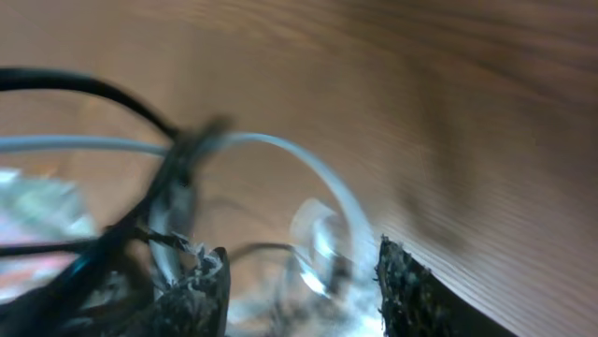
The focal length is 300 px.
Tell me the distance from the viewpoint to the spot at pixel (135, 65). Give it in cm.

61.5 centimeters

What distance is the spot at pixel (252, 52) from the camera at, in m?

0.373 meters

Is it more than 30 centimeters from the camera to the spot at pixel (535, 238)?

no

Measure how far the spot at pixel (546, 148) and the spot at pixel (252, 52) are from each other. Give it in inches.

12.2 inches

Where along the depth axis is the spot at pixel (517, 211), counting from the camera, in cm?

18.2 centimeters

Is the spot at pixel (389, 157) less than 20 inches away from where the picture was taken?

yes

